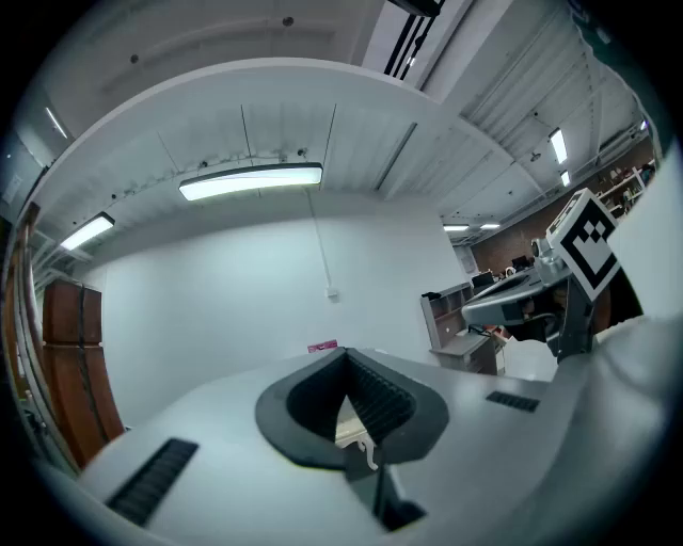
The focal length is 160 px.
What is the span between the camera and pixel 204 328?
44.07 inches

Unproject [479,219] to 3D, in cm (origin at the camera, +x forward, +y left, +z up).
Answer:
(366.8, -392.0, 146.7)

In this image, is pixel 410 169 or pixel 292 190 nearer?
pixel 410 169

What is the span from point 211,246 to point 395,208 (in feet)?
7.174

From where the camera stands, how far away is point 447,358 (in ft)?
4.592

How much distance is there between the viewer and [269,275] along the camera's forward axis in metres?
1.403

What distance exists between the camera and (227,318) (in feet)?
3.954

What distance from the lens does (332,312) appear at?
1446 mm

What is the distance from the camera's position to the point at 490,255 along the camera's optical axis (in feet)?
14.978

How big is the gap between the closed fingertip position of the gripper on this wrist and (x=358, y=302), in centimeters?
145.2

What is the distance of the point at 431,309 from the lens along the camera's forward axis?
5.131ft

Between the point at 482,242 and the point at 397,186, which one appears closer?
the point at 397,186

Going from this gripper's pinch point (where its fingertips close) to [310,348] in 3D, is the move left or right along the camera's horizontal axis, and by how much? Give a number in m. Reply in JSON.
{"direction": "left", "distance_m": 0.260}

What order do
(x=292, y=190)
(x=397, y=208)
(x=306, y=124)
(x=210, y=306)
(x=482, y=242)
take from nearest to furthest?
(x=306, y=124) → (x=210, y=306) → (x=292, y=190) → (x=397, y=208) → (x=482, y=242)

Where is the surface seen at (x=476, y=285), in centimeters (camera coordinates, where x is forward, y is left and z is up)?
(289.0, -289.9, -32.5)

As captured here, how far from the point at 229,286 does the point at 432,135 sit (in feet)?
7.731

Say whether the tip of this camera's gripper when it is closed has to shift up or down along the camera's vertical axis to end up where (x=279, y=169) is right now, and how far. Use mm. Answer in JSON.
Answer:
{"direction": "up", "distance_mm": 794}

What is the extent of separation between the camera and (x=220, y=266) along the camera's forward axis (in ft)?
4.287

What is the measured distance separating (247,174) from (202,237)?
35.56 inches

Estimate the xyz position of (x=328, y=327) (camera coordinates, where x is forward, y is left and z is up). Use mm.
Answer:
(1399, 129, -521)

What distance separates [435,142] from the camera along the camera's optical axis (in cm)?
134.3

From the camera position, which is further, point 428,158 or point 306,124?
point 428,158

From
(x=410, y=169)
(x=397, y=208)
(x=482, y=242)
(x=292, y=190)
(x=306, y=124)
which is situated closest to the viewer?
(x=306, y=124)

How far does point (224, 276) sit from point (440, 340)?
2267mm

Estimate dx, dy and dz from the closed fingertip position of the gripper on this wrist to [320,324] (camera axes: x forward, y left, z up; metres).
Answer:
(1.281, 0.203, -0.435)

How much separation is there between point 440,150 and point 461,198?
1.620 m

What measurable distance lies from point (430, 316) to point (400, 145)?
1.836 meters
